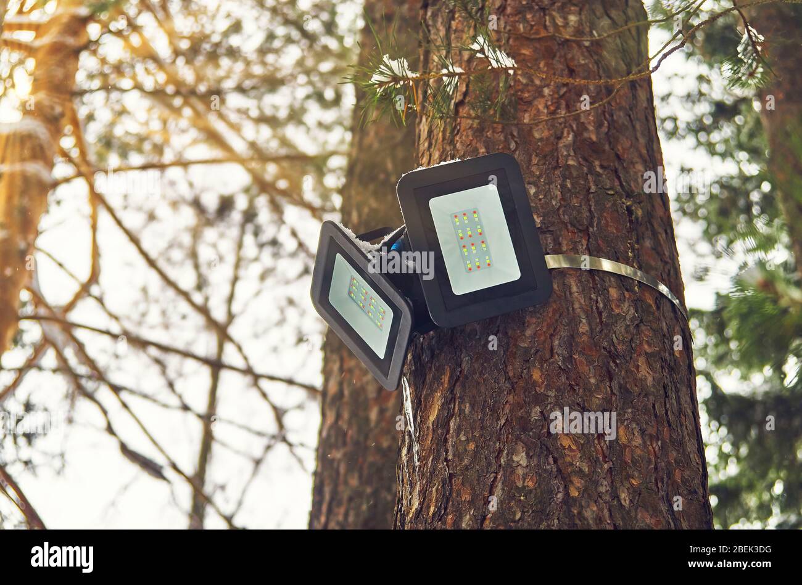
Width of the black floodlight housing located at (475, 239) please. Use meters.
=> Roughly 0.139 m.
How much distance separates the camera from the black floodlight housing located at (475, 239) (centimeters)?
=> Roughly 109.7 cm.
